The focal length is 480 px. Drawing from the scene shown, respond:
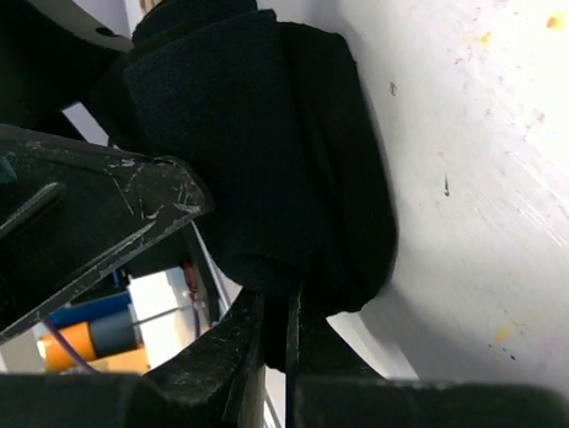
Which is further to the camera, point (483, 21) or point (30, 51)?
point (30, 51)

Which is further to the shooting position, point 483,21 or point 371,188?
point 371,188

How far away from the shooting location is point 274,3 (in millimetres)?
157

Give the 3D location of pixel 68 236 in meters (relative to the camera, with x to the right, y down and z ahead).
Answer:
(-0.056, 0.006, 0.127)

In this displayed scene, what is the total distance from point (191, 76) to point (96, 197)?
1.45 inches

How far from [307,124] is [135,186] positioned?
0.044 meters

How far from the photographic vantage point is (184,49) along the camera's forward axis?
0.109m

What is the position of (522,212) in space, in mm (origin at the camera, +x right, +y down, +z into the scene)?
(41, 0, 81)

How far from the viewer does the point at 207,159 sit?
11.9cm

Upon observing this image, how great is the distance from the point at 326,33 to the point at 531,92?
0.058 m

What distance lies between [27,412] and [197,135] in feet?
0.295

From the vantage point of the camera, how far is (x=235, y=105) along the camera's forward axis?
11.4 cm

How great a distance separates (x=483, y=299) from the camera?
0.315ft

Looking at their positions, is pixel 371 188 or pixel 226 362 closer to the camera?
pixel 226 362

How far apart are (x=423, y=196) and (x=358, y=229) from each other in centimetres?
2.3

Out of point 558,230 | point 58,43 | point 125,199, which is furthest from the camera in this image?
point 58,43

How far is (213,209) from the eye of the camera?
0.116 meters

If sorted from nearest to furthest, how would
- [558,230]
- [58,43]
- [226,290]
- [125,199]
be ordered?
[558,230] → [125,199] → [58,43] → [226,290]

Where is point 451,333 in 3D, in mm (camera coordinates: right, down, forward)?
(39, 28, 110)

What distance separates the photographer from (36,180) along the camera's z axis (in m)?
0.121

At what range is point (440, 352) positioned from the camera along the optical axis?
11.7cm

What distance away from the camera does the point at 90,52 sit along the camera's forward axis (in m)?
0.180
